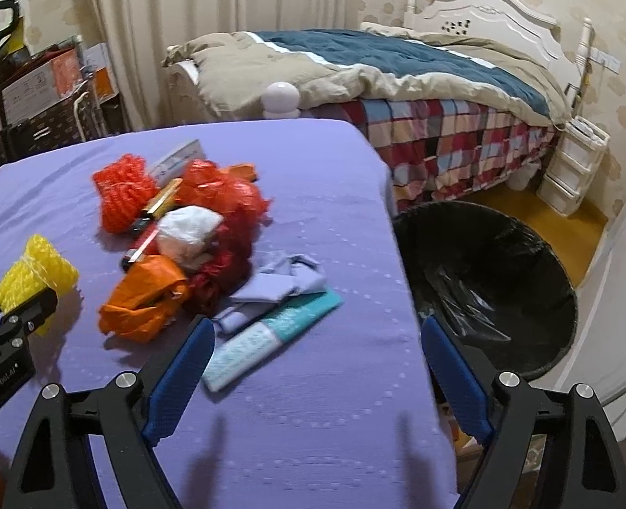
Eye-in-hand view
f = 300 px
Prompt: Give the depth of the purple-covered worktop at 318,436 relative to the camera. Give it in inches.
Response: The purple-covered worktop at 318,436 sits about 5.0 in away.

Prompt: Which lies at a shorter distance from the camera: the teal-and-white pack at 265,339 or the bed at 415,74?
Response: Looks like the teal-and-white pack.

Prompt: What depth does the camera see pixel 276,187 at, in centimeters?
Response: Its depth is about 27.3 cm.

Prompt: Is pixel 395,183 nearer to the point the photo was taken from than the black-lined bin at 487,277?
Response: No

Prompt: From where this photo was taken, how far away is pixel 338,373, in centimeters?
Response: Approximately 15.1 cm.

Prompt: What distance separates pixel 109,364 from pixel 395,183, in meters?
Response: They're about 0.692 m apart.

